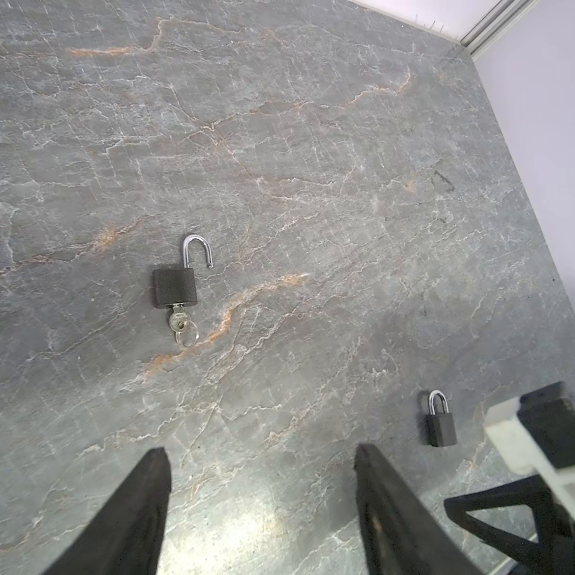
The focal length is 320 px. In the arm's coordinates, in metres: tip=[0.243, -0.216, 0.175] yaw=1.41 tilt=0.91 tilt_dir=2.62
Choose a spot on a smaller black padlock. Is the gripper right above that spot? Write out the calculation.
Smaller black padlock: at (440, 424)
Going straight down, the gripper lands at: (157, 437)
Gap right in the image ≈ 0.278 m
Gap up in the image ≈ 0.005 m
Image right, in the arm's axes = (cos(yaw), sin(yaw)) = (cos(1.41), sin(1.41)) = (0.160, 0.987)
Image up, in the arm's axes = (-sin(yaw), cos(yaw)) = (-0.987, 0.160)
Move = gap right · image right + gap up · image up = 0.278 · (0.160, 0.987) + 0.005 · (-0.987, 0.160) = (0.040, 0.275) m
New position = tip + move = (0.243, -0.216) + (0.040, 0.275) = (0.283, 0.059) m
Distance to move = √(0.040² + 0.275²) = 0.278 m
Lined up (within 0.02 m)? 0.278 ≥ 0.02, so no
